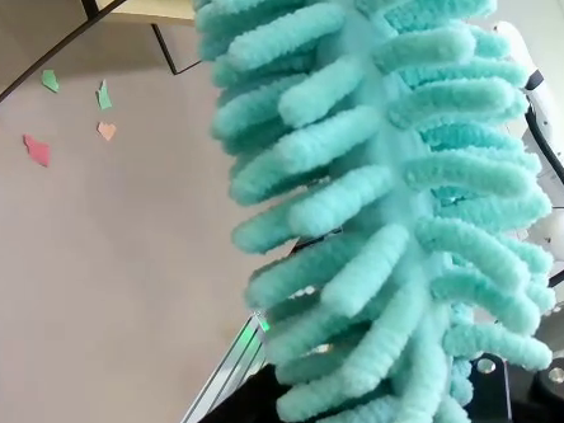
The camera sees the spot at 170,170 at a depth of 63.5 centimeters.
The spot at 104,330 lies at a distance from the spot at 93,375 of about 5.0 centimeters.
The distance between the lens and the spot at 13,23 is 41.2 centimeters.
The picture puts the spot at 130,314 at a depth of 46.8 centimeters.
